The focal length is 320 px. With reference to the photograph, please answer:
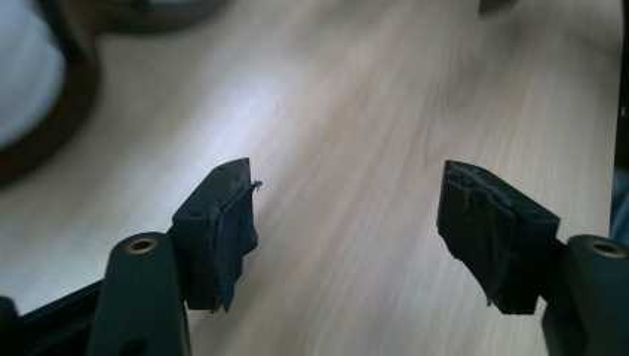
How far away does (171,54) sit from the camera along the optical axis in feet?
0.504

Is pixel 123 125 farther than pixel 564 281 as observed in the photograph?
Yes

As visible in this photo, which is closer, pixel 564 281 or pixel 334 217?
pixel 564 281

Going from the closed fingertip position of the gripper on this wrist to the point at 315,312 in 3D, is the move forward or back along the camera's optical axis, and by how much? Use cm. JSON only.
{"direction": "forward", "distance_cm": 1.9}

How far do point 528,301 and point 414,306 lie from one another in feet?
0.256

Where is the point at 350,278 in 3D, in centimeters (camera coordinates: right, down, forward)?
(1.6, 4.3, 14.0)

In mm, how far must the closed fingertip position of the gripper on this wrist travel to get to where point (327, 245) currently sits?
41

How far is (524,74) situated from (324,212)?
0.195 metres

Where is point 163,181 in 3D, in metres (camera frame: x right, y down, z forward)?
(-0.062, 0.001, 0.131)

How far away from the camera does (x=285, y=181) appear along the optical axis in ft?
0.484

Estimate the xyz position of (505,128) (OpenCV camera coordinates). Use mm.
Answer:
(122, -32, 205)

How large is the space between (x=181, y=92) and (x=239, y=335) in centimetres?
10.8

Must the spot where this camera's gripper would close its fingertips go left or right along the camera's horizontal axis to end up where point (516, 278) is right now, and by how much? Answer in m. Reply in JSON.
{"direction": "right", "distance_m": 0.035}

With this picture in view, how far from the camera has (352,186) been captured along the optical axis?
6.18 inches

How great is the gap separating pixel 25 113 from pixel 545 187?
255mm

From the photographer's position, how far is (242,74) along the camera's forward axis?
6.36 inches

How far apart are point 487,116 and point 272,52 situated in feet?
0.458

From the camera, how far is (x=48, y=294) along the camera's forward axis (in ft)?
0.350

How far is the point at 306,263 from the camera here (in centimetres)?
13.6

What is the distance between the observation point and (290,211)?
143mm

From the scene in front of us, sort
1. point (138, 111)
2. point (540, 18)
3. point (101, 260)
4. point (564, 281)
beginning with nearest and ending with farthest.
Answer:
1. point (564, 281)
2. point (101, 260)
3. point (138, 111)
4. point (540, 18)

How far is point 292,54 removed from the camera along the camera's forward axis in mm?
176

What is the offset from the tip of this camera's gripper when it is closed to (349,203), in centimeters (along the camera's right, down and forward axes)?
(0.7, 1.0, 4.1)

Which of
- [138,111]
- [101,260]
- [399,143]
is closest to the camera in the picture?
[101,260]

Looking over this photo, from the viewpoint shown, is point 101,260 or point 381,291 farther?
point 381,291

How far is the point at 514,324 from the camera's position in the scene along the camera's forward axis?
0.509 ft

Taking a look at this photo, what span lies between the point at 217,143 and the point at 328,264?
0.239 feet
